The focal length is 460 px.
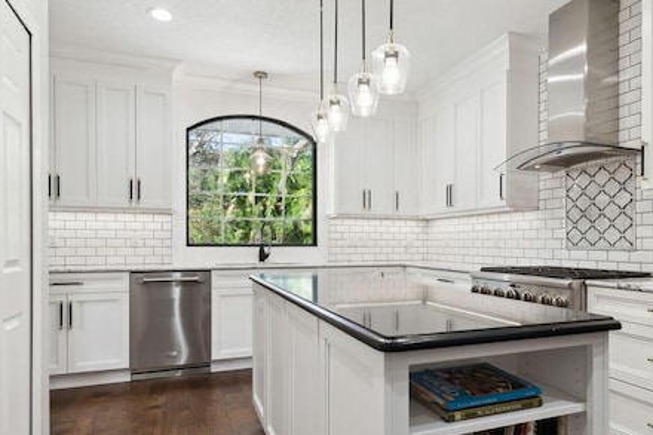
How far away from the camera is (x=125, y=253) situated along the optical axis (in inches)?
172

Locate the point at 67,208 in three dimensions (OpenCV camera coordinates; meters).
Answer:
(-2.15, -0.07, 3.99)

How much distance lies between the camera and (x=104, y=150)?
4.05 meters

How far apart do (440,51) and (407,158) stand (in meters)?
1.37

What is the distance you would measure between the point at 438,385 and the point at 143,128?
3735mm

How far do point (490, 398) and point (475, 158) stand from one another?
3.18 m

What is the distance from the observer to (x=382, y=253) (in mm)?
5189

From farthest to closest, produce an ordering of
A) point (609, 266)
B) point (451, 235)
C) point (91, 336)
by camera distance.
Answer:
point (451, 235) → point (91, 336) → point (609, 266)

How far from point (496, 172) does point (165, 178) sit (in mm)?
2899

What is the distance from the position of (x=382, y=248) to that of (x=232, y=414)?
2.70 m

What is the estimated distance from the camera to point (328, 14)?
10.7ft

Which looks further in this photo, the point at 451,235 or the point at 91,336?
the point at 451,235

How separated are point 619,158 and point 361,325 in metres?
2.65

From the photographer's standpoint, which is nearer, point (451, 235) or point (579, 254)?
point (579, 254)

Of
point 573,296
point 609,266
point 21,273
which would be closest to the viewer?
point 21,273

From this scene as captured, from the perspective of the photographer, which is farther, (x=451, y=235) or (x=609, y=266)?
(x=451, y=235)

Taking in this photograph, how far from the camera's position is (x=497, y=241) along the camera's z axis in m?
4.09

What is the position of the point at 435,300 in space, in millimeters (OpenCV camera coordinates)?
(390, 296, 1579)

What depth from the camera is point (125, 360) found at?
383 cm

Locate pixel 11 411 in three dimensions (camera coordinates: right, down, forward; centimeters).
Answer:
(-126, 79, 190)

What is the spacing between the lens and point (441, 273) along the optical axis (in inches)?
159

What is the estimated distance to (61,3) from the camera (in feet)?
10.6

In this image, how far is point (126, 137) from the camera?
13.5 ft
